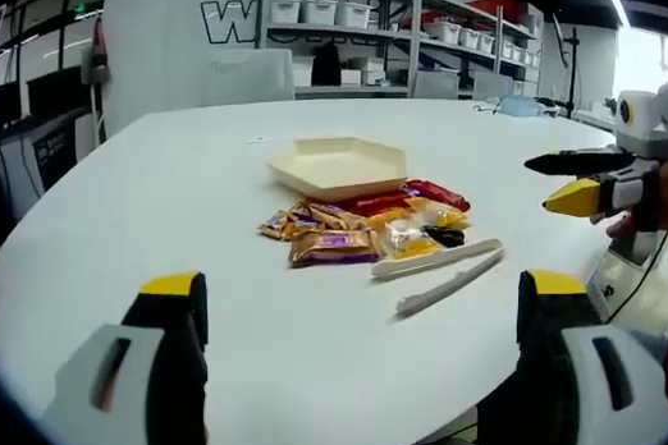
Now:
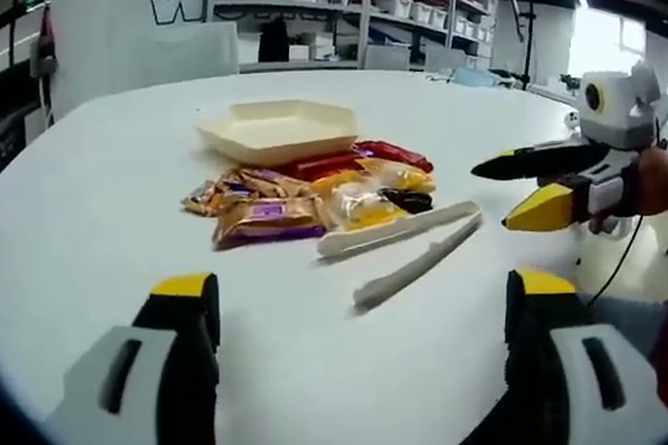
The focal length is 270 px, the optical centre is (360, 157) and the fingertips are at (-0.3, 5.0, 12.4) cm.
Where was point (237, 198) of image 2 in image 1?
[308, 228]
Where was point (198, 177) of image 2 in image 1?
[272, 206]
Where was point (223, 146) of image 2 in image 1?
[292, 182]
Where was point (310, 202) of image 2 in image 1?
[366, 234]
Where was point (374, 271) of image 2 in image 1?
[411, 290]
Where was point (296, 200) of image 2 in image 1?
[356, 232]
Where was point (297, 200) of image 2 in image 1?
[357, 232]
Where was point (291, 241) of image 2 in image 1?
[351, 264]
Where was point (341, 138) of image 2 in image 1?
[393, 180]
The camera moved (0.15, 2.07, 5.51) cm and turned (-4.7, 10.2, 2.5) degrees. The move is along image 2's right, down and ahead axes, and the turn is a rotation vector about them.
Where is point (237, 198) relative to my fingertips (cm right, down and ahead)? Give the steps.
Same point in image 1: (308, 228)
Lens distortion: too large to triangulate
Estimated depth ≈ 19.9 cm
Right of the camera ≈ -9.9 cm
Down from the camera ≈ 3.3 cm
Offset = (right, down, depth) - fingertips = (-9.9, 3.3, 19.9) - (-0.3, 5.0, 12.4) = (-9.6, -1.7, 7.5) cm
Between the fingers? no
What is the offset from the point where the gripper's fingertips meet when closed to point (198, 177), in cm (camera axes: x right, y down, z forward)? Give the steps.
Same point in image 1: (272, 206)
Lens distortion: too large to triangulate
Estimated depth ≈ 24.5 cm
Right of the camera ≈ -16.9 cm
Down from the camera ≈ 2.0 cm
Offset = (right, down, depth) - fingertips = (-16.9, 2.0, 24.5) - (-0.3, 5.0, 12.4) = (-16.6, -3.0, 12.1) cm
Between the fingers? no
